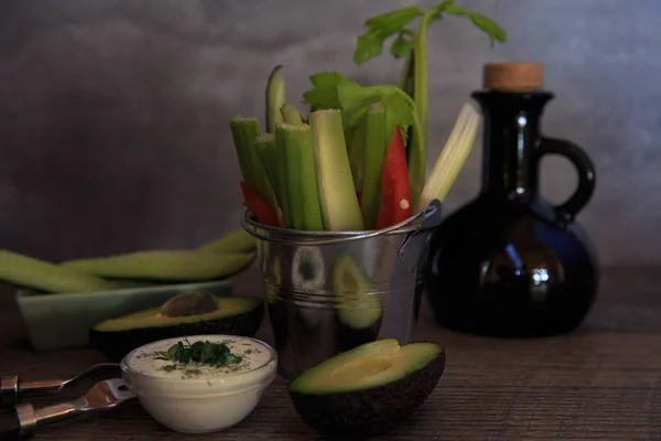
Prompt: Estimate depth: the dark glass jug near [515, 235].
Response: roughly 84.7cm

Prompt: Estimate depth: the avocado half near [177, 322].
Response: roughly 78.0cm

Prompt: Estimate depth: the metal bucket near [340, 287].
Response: roughly 74.8cm

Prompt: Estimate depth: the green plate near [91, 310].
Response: roughly 83.2cm

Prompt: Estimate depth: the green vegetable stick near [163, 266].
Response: roughly 87.5cm

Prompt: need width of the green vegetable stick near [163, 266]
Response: roughly 2.1cm

